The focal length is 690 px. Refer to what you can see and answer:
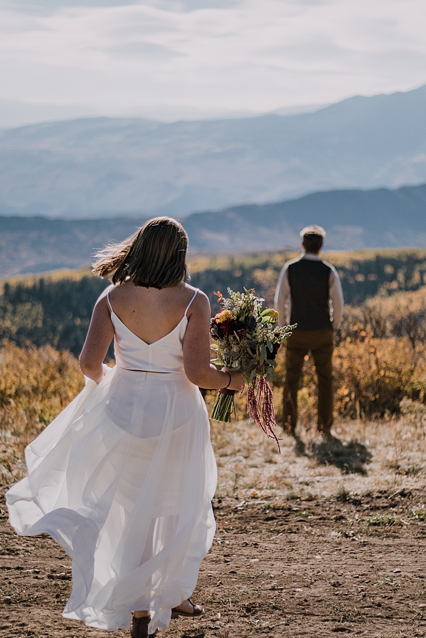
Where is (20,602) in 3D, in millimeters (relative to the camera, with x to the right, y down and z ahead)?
(-1011, 1494, 3591)

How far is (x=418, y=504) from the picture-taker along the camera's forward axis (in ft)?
16.4

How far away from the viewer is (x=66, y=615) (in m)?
2.81

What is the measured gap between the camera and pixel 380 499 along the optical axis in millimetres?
5167

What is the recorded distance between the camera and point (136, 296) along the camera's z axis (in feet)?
10.1

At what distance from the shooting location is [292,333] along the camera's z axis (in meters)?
6.93

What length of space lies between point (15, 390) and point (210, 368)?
585 centimetres

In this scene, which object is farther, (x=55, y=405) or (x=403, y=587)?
(x=55, y=405)

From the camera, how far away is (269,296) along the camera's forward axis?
14.5 m

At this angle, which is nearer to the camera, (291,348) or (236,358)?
(236,358)

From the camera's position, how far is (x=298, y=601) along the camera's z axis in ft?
11.7

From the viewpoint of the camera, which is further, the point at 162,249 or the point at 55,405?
the point at 55,405

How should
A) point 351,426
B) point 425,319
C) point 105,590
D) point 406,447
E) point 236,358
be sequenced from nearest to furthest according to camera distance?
point 105,590 < point 236,358 < point 406,447 < point 351,426 < point 425,319

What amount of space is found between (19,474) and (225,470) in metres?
1.74

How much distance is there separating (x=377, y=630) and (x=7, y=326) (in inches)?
2224

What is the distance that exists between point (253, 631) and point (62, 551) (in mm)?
1536

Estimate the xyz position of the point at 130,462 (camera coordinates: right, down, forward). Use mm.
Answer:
(-379, 657, 3143)

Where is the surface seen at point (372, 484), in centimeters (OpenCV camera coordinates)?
(126, 132, 548)

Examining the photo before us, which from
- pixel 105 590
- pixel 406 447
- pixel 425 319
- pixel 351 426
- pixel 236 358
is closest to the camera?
pixel 105 590

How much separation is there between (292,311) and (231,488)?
2.08 metres

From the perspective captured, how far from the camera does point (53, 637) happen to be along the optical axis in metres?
3.25

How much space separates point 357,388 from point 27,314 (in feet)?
193

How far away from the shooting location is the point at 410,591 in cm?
363
